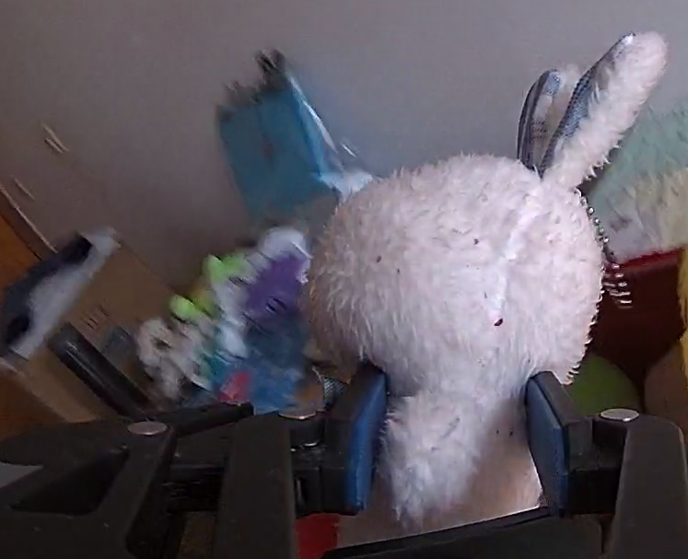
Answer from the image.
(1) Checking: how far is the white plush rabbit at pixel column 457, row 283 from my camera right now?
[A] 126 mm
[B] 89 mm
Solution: [A]
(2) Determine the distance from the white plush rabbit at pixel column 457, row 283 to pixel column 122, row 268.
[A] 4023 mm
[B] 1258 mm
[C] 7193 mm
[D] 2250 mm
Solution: [B]
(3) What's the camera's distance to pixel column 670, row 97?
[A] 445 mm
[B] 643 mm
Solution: [B]
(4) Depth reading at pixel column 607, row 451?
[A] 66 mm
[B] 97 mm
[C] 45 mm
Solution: [B]
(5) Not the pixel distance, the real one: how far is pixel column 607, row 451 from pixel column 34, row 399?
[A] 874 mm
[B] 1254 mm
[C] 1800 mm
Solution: [B]
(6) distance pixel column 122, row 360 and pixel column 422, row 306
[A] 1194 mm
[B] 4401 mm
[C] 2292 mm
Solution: [A]
